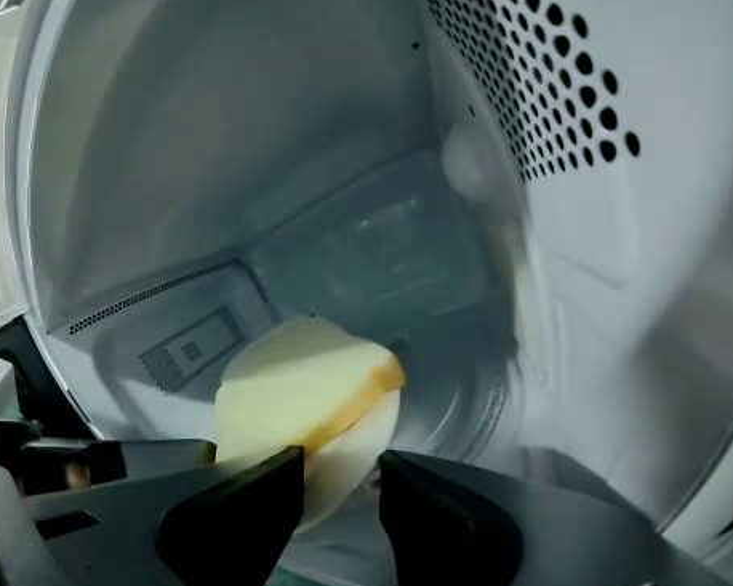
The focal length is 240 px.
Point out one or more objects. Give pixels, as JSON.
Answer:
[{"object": "small white plate", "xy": [360, 434]}]

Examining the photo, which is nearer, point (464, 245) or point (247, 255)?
point (464, 245)

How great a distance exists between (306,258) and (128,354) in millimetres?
232

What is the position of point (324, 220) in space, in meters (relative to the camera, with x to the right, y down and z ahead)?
(-0.050, -0.089, 0.290)

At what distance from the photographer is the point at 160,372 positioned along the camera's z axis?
194 millimetres

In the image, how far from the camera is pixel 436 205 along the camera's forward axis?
0.829 ft

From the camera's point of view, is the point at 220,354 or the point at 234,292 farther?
the point at 234,292

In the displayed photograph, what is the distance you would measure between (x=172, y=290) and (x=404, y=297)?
271mm

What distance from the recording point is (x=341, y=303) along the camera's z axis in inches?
12.65

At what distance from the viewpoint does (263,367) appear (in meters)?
0.135

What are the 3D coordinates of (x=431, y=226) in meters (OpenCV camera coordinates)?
(0.071, -0.073, 0.262)

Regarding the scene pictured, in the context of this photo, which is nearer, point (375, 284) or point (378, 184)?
point (378, 184)

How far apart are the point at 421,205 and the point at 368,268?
3.72 inches

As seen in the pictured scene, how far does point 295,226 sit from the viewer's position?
0.985 ft

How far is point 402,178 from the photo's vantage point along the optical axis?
0.252 m

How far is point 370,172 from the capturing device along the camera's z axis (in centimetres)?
25.3

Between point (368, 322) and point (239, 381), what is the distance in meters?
0.201

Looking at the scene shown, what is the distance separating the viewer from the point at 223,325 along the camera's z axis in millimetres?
286
